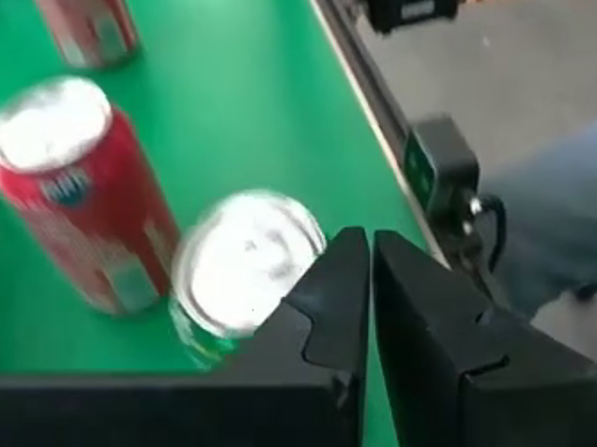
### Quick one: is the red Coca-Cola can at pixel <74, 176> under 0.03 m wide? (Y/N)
N

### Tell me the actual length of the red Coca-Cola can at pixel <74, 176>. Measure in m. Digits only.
0.127

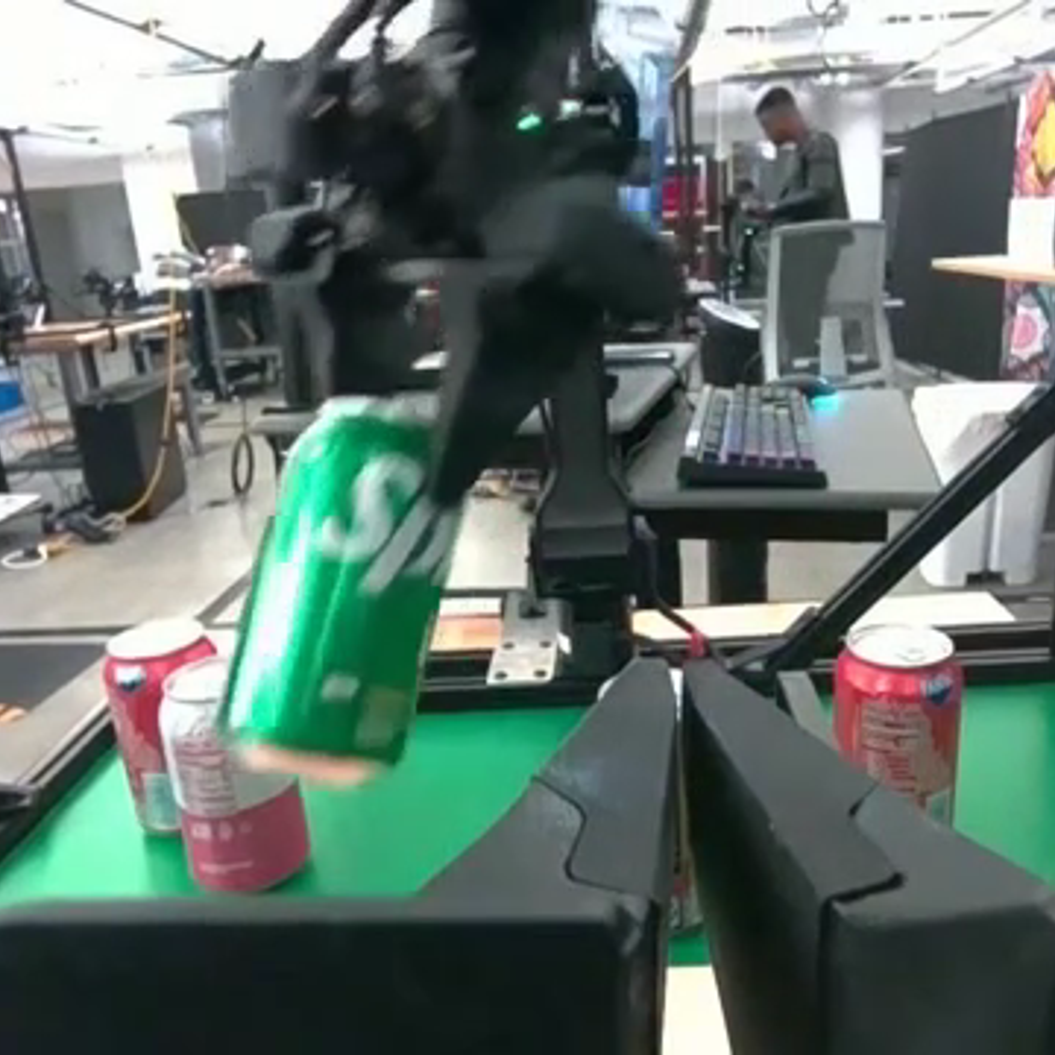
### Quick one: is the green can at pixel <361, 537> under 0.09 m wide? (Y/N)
Y

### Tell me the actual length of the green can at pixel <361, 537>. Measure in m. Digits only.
0.125

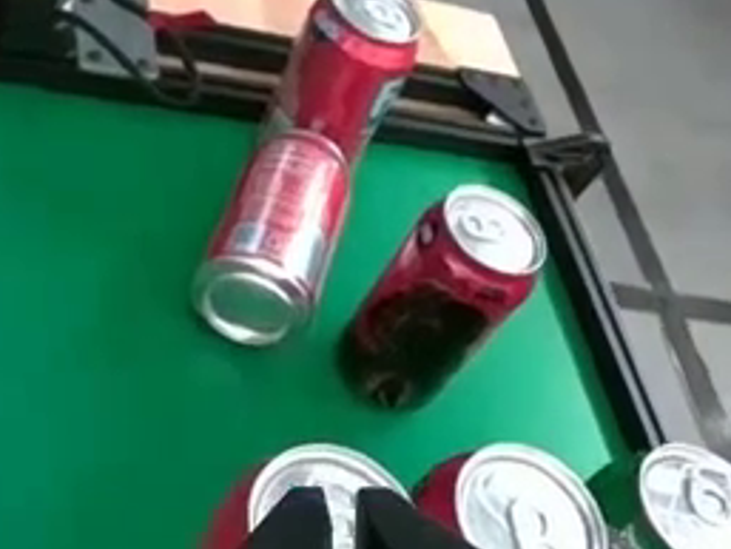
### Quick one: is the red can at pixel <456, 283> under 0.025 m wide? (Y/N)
N

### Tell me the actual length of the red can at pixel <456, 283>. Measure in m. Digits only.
0.125

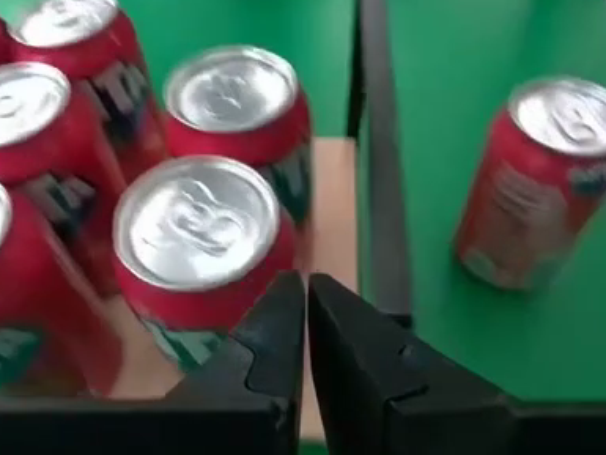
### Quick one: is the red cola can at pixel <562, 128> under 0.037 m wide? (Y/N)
N

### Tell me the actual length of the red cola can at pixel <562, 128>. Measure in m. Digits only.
0.126

